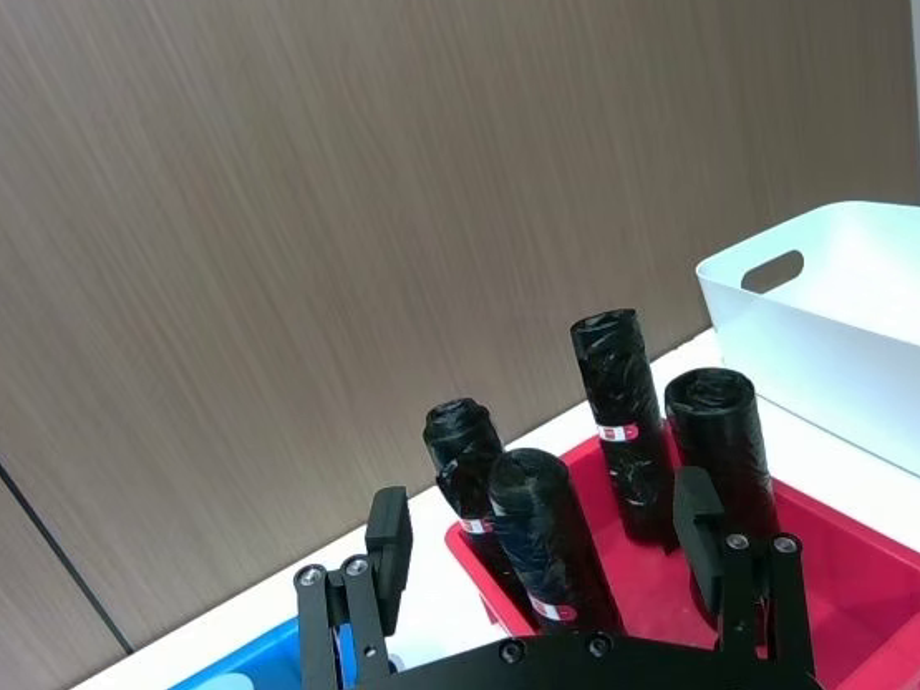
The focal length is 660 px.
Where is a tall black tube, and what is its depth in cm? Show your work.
Position in the image: (539, 521)
Edge pixels: (512, 560), (589, 531)
Size in the image = √((589 − 512)² + (560 − 531)²) = 82 px
True size ≈ 4.0 cm
Depth = focal length × true size / size in the image = 660 × 4.0 / 82 = 32.2 cm
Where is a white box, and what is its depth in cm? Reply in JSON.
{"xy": [900, 342], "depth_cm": 39.9}
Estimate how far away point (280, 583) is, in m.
0.551
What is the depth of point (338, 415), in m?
0.564
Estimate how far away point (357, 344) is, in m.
0.559
